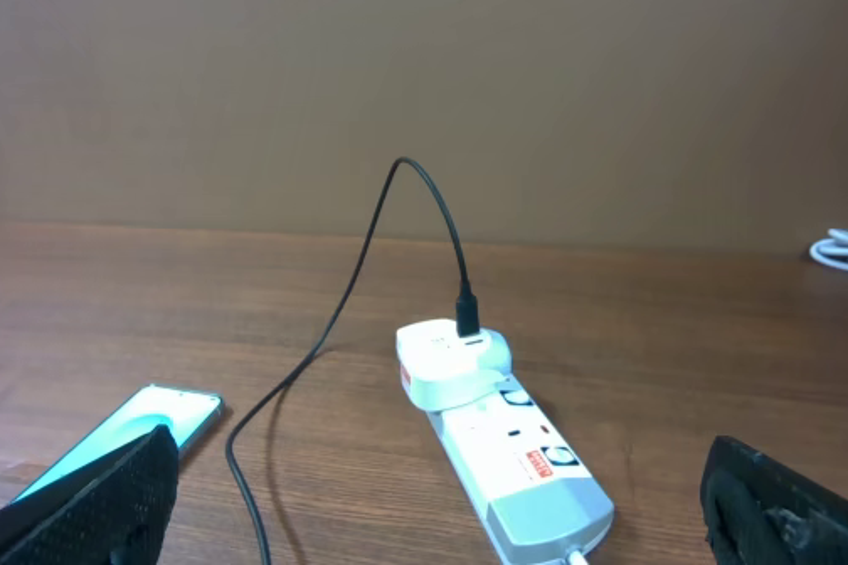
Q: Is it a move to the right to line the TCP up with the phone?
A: No.
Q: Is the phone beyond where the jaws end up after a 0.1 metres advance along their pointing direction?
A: Yes.
